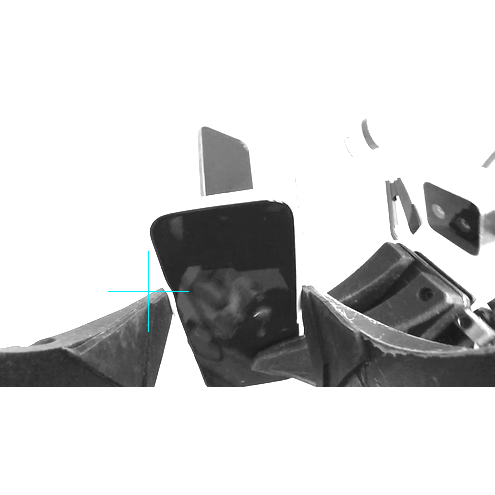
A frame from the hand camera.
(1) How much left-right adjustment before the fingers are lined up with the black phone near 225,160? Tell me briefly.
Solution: For the black phone near 225,160: 21 millimetres left.
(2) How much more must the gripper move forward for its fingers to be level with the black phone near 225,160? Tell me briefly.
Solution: 185 millimetres more.
